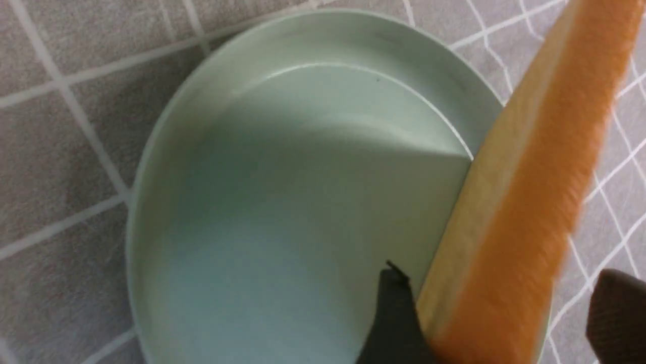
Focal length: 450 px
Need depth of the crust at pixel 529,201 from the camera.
Estimated at 3.8 inches.
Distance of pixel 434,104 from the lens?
Maybe 8.5 inches.
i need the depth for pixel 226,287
Somewhere near 6.1 inches.
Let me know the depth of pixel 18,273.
It's roughly 5.1 inches from the lens.
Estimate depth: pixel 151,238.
It's about 5.5 inches away.
